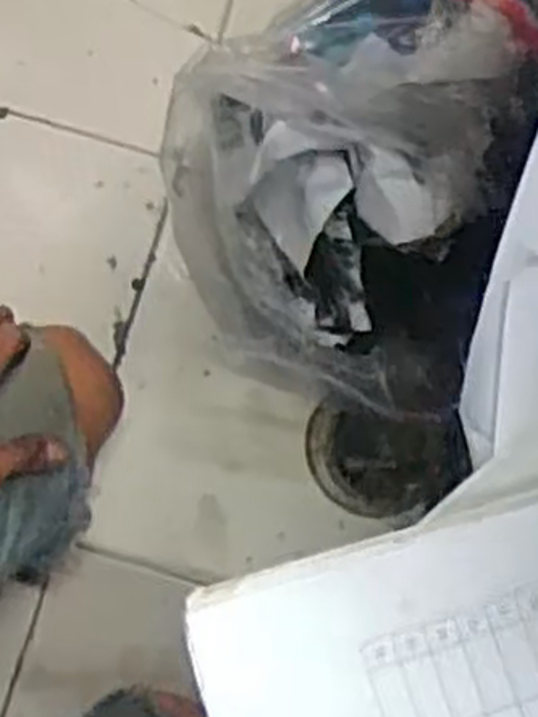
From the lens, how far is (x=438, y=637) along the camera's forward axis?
351mm

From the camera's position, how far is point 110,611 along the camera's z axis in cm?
80.7

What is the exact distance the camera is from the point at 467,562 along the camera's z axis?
0.352m

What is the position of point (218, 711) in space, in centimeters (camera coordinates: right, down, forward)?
(-1.6, 10.9, 35.3)

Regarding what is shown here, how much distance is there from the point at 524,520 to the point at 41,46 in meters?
0.627

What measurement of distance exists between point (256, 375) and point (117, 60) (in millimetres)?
277

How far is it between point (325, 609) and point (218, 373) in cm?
48.2

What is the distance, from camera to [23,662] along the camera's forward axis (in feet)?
2.626

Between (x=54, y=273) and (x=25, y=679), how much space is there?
0.294 m

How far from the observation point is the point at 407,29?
2.185 feet

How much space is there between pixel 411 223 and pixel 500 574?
30.7cm

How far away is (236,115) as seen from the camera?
65.5cm

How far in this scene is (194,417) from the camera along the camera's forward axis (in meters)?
0.825

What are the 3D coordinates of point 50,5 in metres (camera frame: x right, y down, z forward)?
(-0.177, -0.285, 0.838)

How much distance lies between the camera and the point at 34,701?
803 millimetres

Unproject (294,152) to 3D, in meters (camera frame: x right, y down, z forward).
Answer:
(0.016, -0.125, 0.640)

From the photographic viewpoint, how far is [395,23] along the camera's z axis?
0.670m

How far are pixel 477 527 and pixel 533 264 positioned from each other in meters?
0.090
